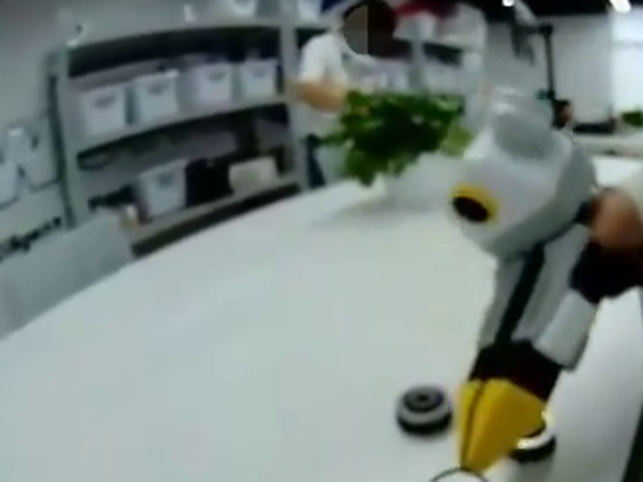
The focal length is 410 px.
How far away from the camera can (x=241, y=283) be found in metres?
0.698

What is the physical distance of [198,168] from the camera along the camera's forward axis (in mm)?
2461

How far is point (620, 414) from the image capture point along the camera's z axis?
8.84 inches

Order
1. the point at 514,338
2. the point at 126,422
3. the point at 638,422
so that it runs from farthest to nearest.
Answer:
the point at 126,422 > the point at 638,422 > the point at 514,338

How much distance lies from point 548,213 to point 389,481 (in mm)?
194

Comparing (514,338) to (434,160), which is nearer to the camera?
(514,338)

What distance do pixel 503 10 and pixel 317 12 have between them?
319.5cm

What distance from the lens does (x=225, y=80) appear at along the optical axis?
2.332m

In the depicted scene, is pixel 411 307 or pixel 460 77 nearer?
pixel 411 307

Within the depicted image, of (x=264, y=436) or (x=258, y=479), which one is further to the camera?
(x=264, y=436)

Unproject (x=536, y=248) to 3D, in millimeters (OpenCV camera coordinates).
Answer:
(119, 1, 210)

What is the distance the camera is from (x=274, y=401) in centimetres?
35.6

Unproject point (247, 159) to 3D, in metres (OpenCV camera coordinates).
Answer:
(-0.587, -0.631, 3.119)

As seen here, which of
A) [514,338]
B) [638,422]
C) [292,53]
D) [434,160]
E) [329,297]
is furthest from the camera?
[292,53]

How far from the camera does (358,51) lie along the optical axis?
1.747 metres

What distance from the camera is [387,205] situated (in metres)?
1.054

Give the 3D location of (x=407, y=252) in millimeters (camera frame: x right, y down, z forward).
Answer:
(141, 19, 672)

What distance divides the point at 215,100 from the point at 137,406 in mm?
2209

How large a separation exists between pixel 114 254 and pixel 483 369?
1.245 m

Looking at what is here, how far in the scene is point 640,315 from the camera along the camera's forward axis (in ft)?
1.118

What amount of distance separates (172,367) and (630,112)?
4.350 metres

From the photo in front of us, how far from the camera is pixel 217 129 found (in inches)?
115.25

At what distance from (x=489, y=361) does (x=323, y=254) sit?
56.1 cm
